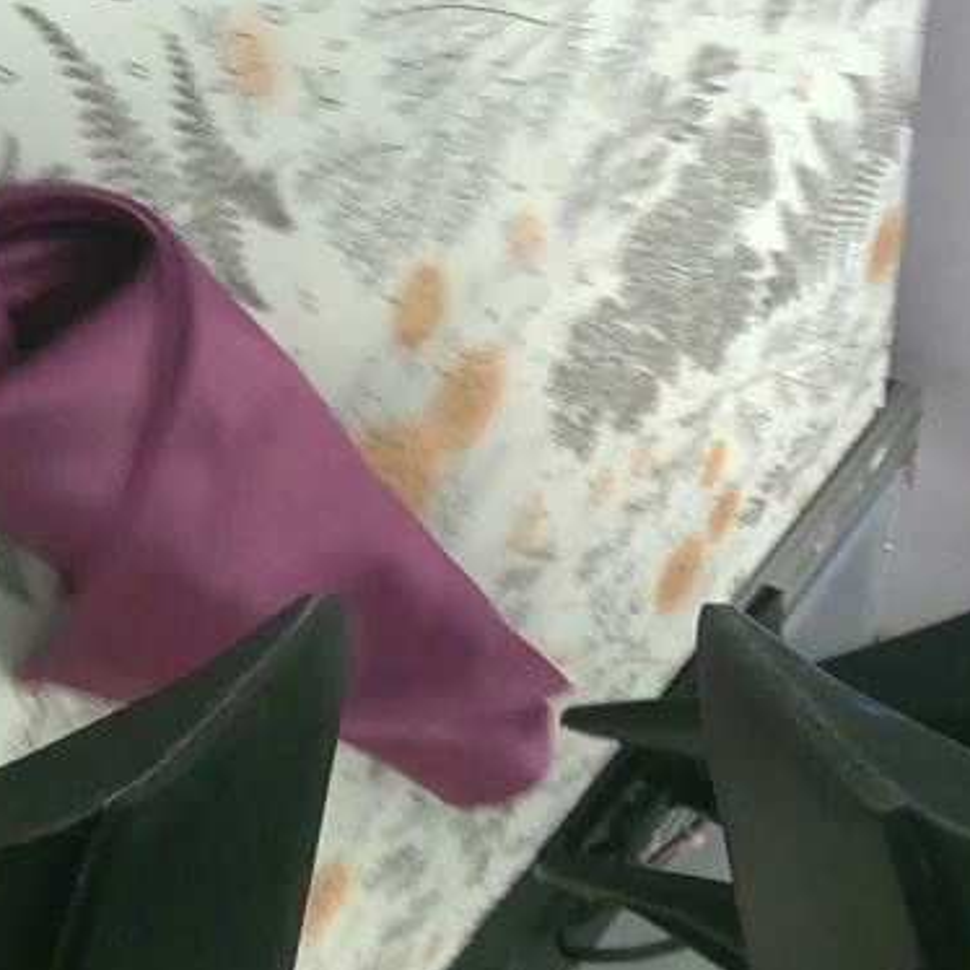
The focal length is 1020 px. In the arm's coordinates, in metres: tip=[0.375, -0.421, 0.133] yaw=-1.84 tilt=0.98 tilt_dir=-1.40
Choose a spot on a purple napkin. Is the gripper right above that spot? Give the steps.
Purple napkin: pixel (32, 346)
Where the gripper would land: (188, 472)
Error right in the picture ≈ -0.013 m
Error up in the picture ≈ 0.023 m
Picture right, in the arm's axes = (cos(yaw), sin(yaw)) = (cos(-1.84), sin(-1.84)) = (-0.266, -0.964)
Picture up, in the arm's axes = (-sin(yaw), cos(yaw)) = (0.964, -0.266)
Move = error right · picture right + error up · picture up = -0.013 · (-0.266, -0.964) + 0.023 · (0.964, -0.266) = (0.026, 0.006) m
Goal = tip + move = (0.375, -0.421) + (0.026, 0.006) = (0.401, -0.415) m
Distance to move = √(0.026² + 0.006²) = 0.027 m
Lined up (within 0.02 m)? 0.027 ≥ 0.02, so no
